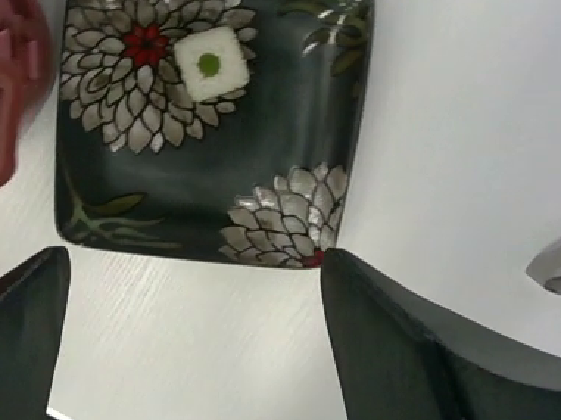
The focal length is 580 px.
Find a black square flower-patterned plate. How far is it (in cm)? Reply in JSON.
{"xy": [234, 179], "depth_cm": 39.6}
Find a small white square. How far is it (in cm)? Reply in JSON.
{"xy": [212, 62], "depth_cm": 35.7}
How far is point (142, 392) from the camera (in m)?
0.440
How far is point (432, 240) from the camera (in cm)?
41.8
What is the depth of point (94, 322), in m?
0.426
